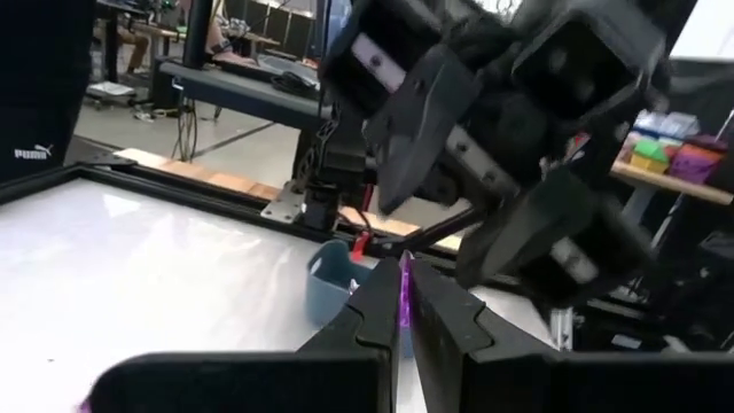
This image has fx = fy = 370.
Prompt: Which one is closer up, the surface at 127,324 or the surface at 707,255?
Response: surface at 127,324

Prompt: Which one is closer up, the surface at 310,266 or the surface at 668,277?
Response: surface at 310,266

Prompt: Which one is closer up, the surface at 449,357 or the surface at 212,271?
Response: surface at 449,357

